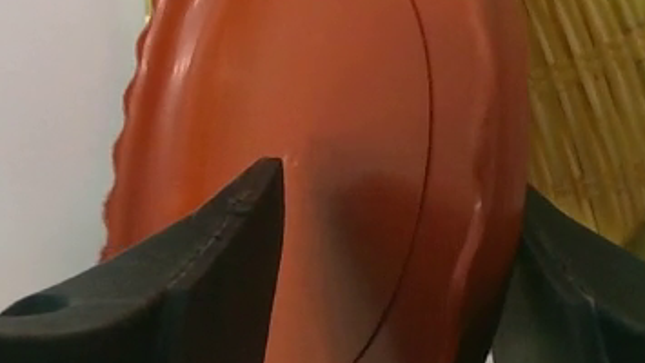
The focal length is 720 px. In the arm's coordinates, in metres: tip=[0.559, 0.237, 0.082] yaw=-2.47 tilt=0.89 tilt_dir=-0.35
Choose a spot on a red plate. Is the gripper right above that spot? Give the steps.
Red plate: pixel (335, 29)
Where the gripper would land: (379, 174)
Offset right in the image: about -0.017 m
Offset up in the image: about 0.028 m
Image right, in the arm's axes = (cos(yaw), sin(yaw)) = (cos(-2.47), sin(-2.47)) = (-0.783, -0.622)
Image up, in the arm's axes = (-sin(yaw), cos(yaw)) = (0.622, -0.783)
Move = offset right * image right + offset up * image up = -0.017 * (-0.783, -0.622) + 0.028 * (0.622, -0.783) = (0.031, -0.011) m
Target = tip + move = (0.559, 0.237) + (0.031, -0.011) = (0.590, 0.226) m
Distance to move = sqrt(0.031^2 + (-0.011)^2) = 0.033 m
Lined up (within 0.02 m)? 0.033 >= 0.02, so no
